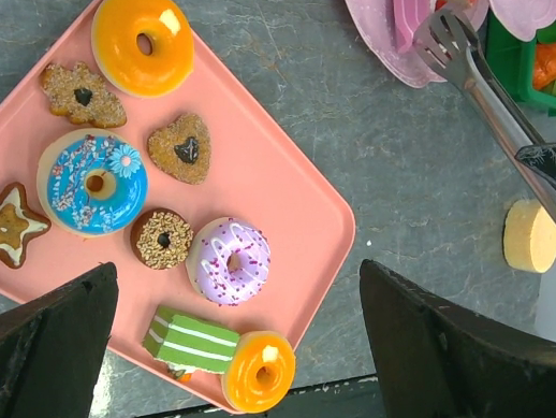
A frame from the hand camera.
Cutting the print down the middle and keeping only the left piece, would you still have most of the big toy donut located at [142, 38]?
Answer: yes
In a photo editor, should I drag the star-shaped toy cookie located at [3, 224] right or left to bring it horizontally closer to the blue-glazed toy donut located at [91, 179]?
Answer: right
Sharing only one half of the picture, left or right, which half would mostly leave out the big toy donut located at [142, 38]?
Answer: right
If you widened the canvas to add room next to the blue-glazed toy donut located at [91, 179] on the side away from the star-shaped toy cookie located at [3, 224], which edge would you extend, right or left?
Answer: right
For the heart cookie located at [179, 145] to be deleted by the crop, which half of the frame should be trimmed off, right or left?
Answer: left
